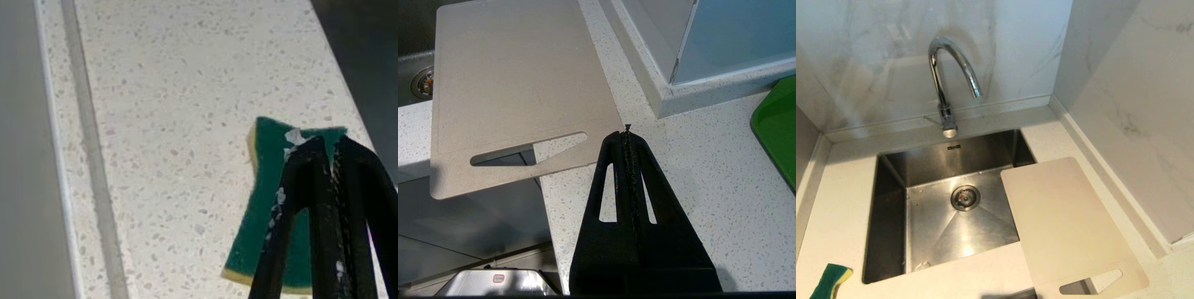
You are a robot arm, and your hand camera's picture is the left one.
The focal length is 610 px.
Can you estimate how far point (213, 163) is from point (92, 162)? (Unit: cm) about 6.5 centimetres
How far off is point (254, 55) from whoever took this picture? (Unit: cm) about 36.3 centimetres
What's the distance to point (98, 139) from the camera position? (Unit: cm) about 35.4 centimetres
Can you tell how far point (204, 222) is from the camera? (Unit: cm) about 33.4 centimetres
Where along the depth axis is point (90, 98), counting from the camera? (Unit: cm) about 36.7 centimetres
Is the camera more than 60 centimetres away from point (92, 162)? no
